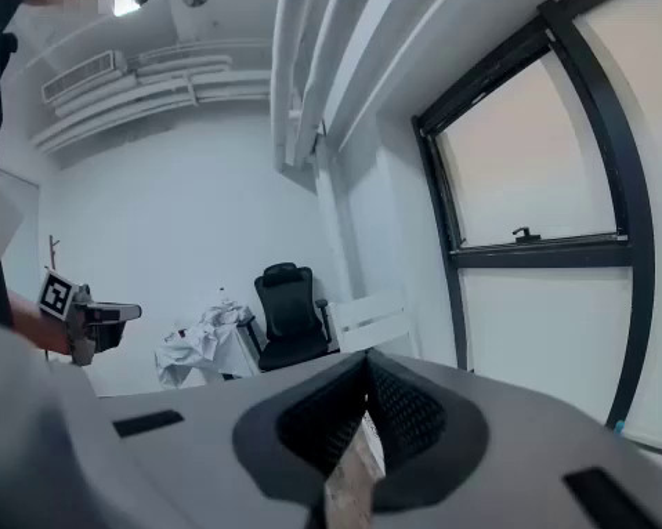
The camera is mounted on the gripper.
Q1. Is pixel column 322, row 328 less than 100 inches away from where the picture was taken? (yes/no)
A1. yes

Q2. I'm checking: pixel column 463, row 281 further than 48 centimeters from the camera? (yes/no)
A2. yes

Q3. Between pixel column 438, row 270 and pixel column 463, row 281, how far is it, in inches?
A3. 7.0 inches

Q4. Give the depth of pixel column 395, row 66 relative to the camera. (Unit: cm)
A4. 68.8 centimeters

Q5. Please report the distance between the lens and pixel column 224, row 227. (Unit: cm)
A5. 175.2 centimeters

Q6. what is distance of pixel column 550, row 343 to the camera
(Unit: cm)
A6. 57.8 centimeters

